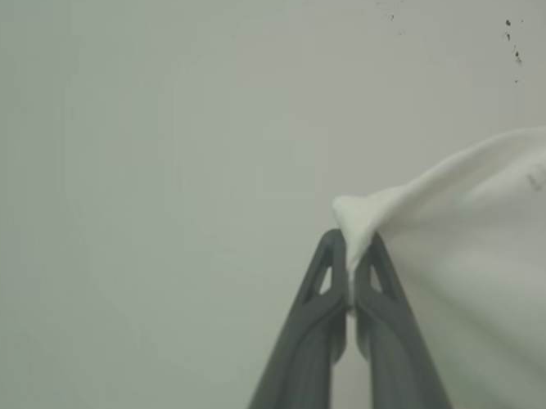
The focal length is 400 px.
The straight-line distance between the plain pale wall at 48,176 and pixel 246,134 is 16.7 cm.
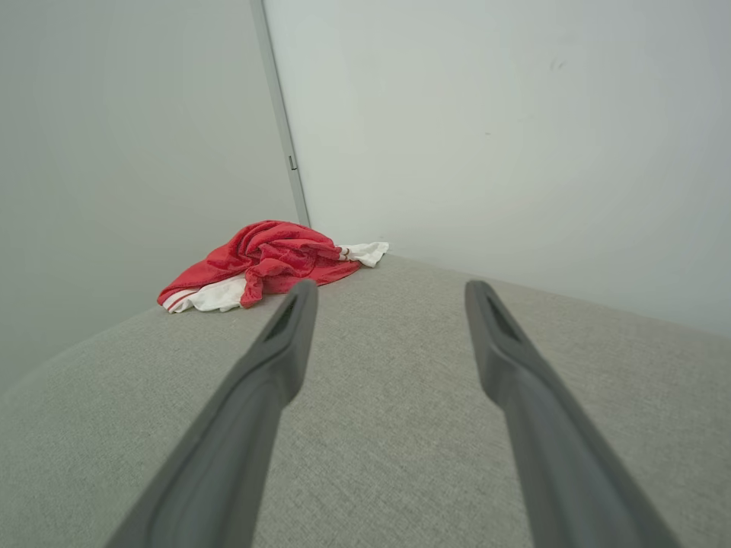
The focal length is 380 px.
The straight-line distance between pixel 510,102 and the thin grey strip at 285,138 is 58.7 cm.
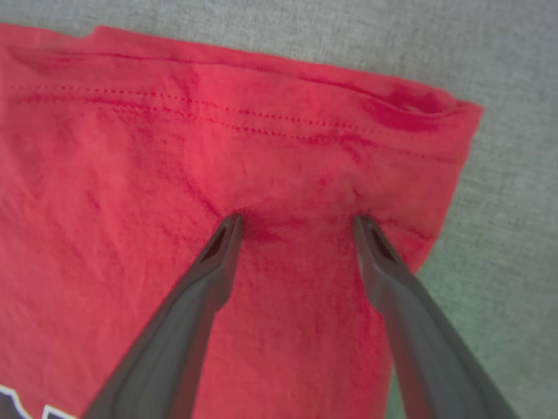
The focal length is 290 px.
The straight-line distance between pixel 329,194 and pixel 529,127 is 7.1 cm.
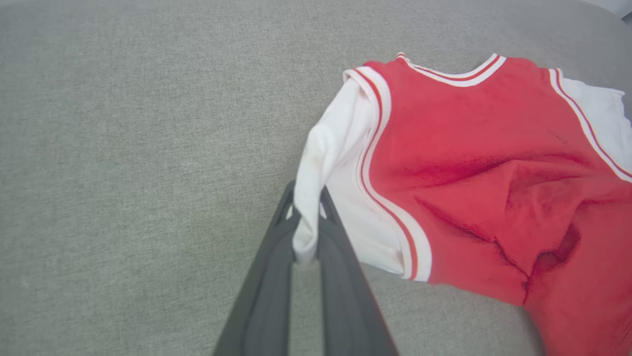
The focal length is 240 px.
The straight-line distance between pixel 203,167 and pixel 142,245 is 6.5 cm.
